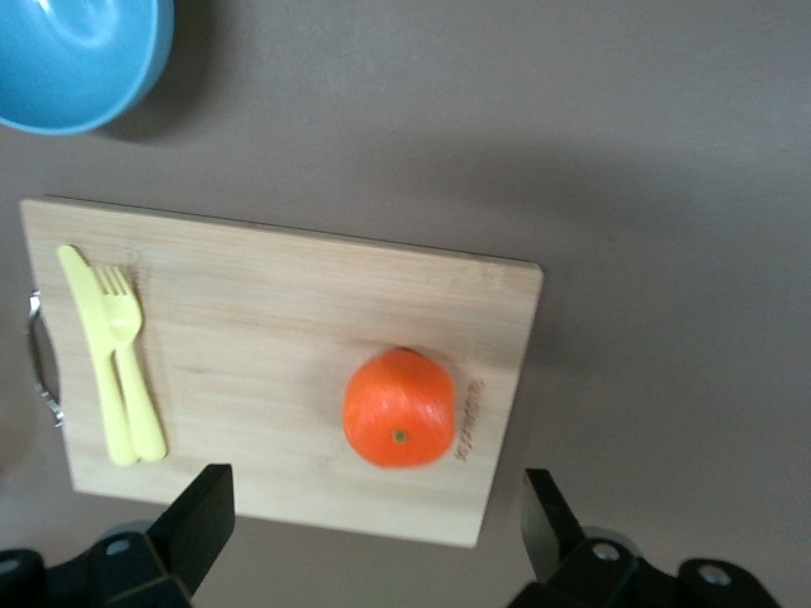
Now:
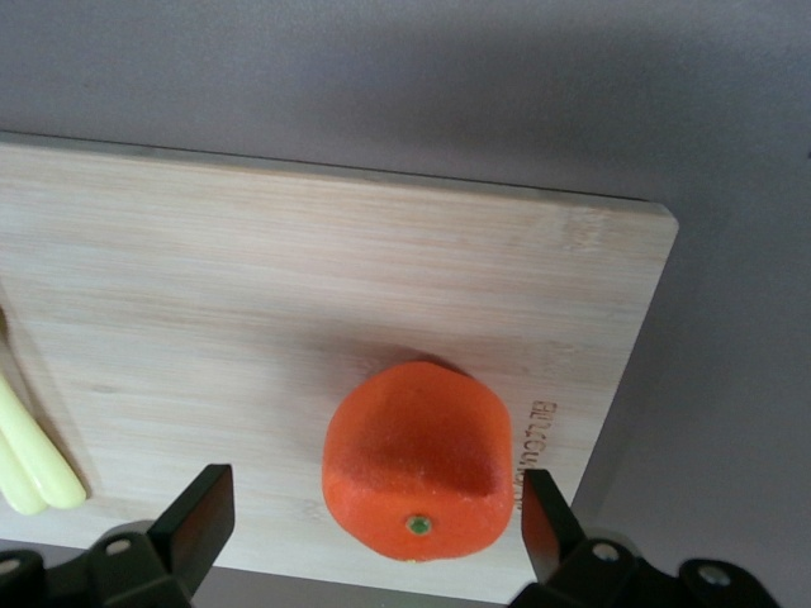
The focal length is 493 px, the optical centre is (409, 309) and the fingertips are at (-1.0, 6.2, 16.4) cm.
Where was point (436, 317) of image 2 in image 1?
[411, 324]
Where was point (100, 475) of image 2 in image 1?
[179, 437]
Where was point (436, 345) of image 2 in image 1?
[411, 342]
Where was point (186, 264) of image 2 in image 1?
[266, 289]
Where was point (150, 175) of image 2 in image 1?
[254, 238]
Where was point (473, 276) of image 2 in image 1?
[432, 300]
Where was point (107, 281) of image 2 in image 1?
[215, 299]
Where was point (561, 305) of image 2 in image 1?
[483, 319]
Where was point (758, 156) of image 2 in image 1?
[584, 238]
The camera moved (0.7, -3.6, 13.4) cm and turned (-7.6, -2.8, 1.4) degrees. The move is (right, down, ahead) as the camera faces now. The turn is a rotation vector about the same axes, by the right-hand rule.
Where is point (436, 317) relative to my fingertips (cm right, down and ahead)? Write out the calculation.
Same point in image 1: (411, 324)
Lens distortion: small
Without the rotation = (411, 324) rotated by (7.6, 2.8, -1.4) degrees = (435, 258)
Shift in y = 258 − 317 = -59 px
Pixels from centre = 258 − 309 = -51 px
Depth = (focal length × move down − pixels from centre × move ahead) / shift = (493 × (-3.6) − (-51) × 13.4) / (-59) = (-1774.8 − (-683.4)) / (-59) = -1091.4 / (-59) = 18.5 cm
Right of the camera = (x − centre x) × depth / focal length = (436 − 409) × 18.5 / 493 = 1.0 cm
Down from the camera = (y − centre y) × depth / focal length = (317 − 309) × 18.5 / 493 = 0.3 cm
From the fingertips = (right, down, depth) − fingertips = (1.0, 0.3, 18.5) − (-1.0, 6.2, 16.4) = (2.0, -5.9, 2.1) cm
Would closing now pinch that exact spot? no
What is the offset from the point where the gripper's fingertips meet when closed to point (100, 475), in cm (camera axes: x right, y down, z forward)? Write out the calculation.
Same point in image 1: (179, 437)
Lens distortion: small
Without the rotation = (179, 437) rotated by (7.6, 2.8, -1.4) degrees = (215, 372)
Shift in x = 215 − 100 = 115 px
Pixels from centre = 215 − 409 = -194 px
Depth = (focal length × move right − pixels from centre × move ahead) / shift = (493 × 0.7 − (-194) × 13.4) / 115 = (345.1 − (-2599.6)) / 115 = 2944.7 / 115 = 25.6 cm
Right of the camera ≈ -16.2 cm
Down from the camera ≈ 8.7 cm
From the fingertips = (right, down, depth) − fingertips = (-16.2, 8.7, 25.6) − (-1.0, 6.2, 16.4) = (-15.2, 2.5, 9.2) cm
Would closing now pinch that exact spot? no
